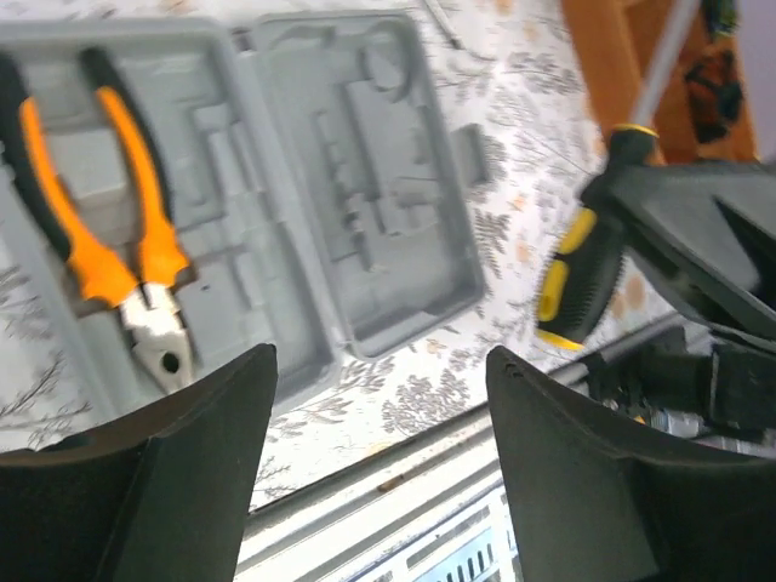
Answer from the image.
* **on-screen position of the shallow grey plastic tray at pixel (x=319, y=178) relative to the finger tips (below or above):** above
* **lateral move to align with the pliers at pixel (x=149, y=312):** left by 11 cm
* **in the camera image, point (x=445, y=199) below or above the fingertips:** above
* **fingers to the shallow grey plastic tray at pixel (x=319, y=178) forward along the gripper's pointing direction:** 15 cm
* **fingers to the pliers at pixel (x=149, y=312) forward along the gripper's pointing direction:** 5 cm
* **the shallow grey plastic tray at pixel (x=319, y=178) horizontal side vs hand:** left
